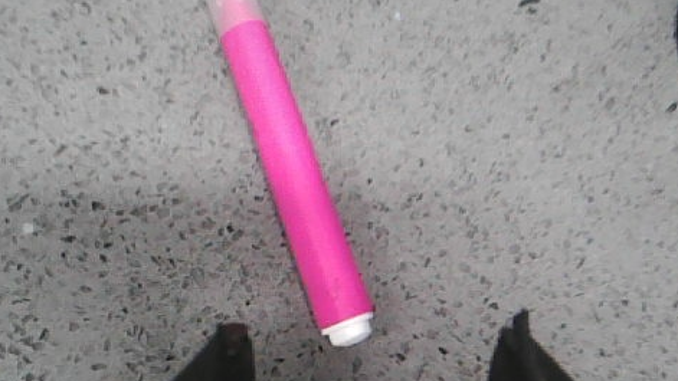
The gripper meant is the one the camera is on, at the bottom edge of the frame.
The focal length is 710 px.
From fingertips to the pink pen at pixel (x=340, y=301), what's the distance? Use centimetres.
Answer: I'd put it at 7.8 centimetres.
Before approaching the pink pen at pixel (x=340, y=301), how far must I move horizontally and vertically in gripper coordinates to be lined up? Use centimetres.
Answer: It's 0.9 centimetres left and 2.8 centimetres down in the gripper's frame.
